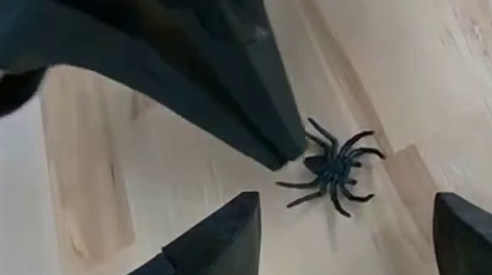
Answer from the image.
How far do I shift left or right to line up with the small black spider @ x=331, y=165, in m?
Left by 0.005 meters.

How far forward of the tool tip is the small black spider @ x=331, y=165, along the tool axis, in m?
0.034 meters.

